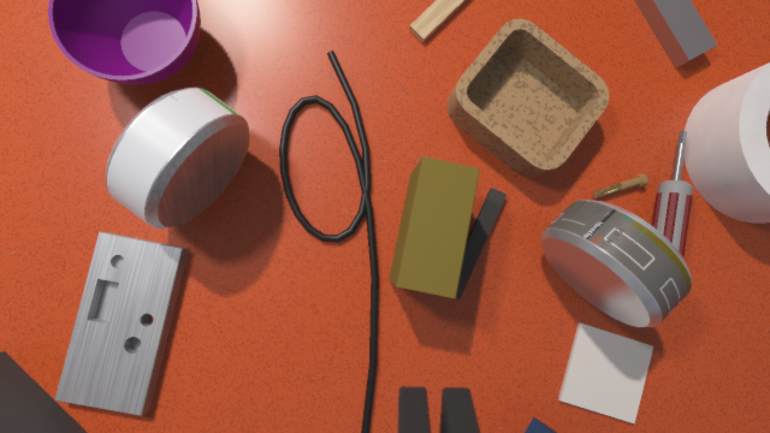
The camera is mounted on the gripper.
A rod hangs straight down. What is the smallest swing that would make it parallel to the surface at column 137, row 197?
47°
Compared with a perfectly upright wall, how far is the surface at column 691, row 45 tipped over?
90°
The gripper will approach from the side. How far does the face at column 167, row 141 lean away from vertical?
82°
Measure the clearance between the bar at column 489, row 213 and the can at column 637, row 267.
3.3 centimeters
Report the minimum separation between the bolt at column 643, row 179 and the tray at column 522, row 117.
3.7 centimeters
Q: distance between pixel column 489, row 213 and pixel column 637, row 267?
10.3 centimeters
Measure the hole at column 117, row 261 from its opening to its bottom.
0.5 centimeters
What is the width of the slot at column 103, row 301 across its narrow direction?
1.4 centimeters
